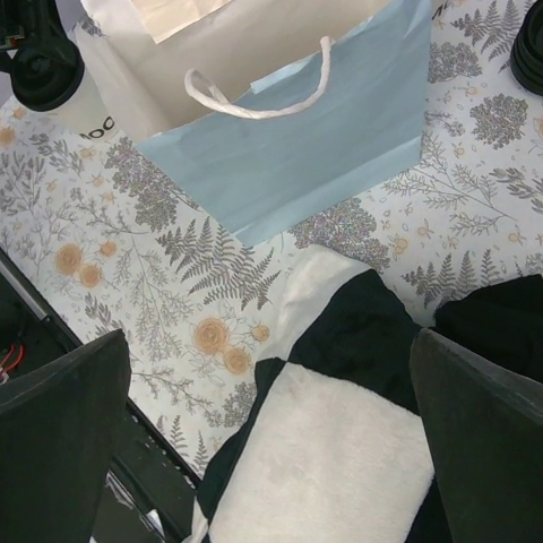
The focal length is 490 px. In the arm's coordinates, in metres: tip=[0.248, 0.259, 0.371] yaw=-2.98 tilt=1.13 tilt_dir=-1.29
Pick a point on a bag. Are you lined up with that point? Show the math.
Bag: at (308, 135)
Spot straight below the gripper: (348, 371)
Offset right in the image ~ -0.017 m
Offset up in the image ~ 0.172 m
Image right, in the arm's axes = (cos(yaw), sin(yaw)) = (cos(-2.98), sin(-2.98)) = (-0.987, -0.161)
Image up, in the arm's axes = (-sin(yaw), cos(yaw)) = (0.161, -0.987)
Move = offset right * image right + offset up * image up = -0.017 * (-0.987, -0.161) + 0.172 * (0.161, -0.987) = (0.044, -0.167) m
New position = tip + move = (0.248, 0.259) + (0.044, -0.167) = (0.292, 0.092) m
Length of the move = sqrt(0.044**2 + (-0.167)**2) = 0.173 m
Lined up (within 0.02 m)? 0.173 >= 0.02, so no
